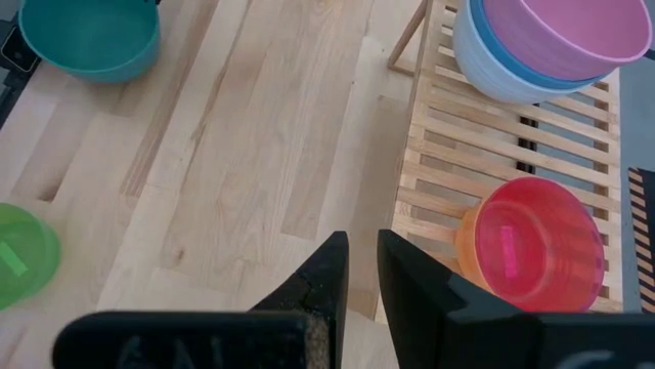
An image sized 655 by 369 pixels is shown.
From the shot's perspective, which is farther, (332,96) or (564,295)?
(332,96)

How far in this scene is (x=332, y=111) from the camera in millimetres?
508

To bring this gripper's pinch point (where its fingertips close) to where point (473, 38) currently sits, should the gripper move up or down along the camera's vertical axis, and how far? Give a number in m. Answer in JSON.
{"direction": "up", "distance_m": 0.148}

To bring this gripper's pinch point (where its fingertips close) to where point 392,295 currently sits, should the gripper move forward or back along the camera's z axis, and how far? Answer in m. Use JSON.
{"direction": "back", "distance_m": 0.022}

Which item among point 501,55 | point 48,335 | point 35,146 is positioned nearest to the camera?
point 501,55

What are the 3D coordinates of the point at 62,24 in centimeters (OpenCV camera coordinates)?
(-34.0, -20.7, 42.0)

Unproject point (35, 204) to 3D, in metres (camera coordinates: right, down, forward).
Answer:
(-0.360, 0.022, 0.403)

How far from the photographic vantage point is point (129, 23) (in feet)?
1.526

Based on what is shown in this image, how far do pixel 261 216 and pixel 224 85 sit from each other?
0.660 ft

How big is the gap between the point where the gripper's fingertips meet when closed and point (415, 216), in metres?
0.232

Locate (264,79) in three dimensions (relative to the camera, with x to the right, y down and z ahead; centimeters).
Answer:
(-9.6, -16.1, 49.9)

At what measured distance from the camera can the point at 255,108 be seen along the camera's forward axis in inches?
19.13

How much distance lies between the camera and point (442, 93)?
0.353 m

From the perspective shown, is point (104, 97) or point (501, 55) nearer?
point (501, 55)

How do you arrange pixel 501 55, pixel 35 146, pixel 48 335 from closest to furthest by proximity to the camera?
1. pixel 501 55
2. pixel 48 335
3. pixel 35 146

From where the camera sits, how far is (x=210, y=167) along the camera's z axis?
45.3cm

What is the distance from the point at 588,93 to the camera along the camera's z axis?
0.392 m

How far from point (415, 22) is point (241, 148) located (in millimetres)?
297

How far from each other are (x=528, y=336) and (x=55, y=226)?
0.511 meters

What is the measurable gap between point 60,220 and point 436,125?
1.498ft

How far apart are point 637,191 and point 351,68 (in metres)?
1.850

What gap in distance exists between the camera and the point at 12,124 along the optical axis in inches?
16.52

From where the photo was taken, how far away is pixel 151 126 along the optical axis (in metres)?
0.451

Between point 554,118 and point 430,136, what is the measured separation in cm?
16.5

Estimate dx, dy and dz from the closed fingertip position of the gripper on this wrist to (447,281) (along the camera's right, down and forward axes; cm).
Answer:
(1.5, 0.2, -3.9)

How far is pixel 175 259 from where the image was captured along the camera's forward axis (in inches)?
16.44

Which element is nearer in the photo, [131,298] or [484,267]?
[484,267]
